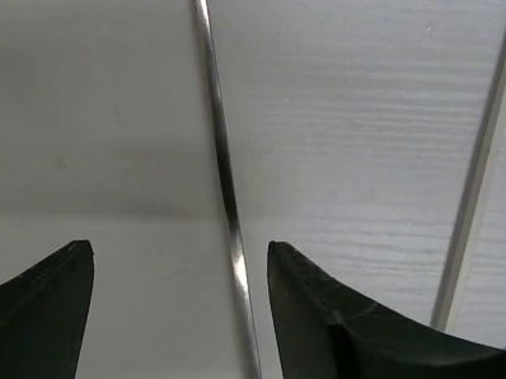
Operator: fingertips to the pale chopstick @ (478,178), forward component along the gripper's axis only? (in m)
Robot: Roughly 0.025 m
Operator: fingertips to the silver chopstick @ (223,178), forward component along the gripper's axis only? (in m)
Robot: Roughly 0.029 m
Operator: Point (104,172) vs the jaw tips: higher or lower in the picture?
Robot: Higher
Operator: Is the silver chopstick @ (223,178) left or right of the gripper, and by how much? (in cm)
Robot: Right by 1.5 cm
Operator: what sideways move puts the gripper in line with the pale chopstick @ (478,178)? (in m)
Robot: Right by 0.099 m
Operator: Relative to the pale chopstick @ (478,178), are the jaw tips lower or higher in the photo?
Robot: Lower
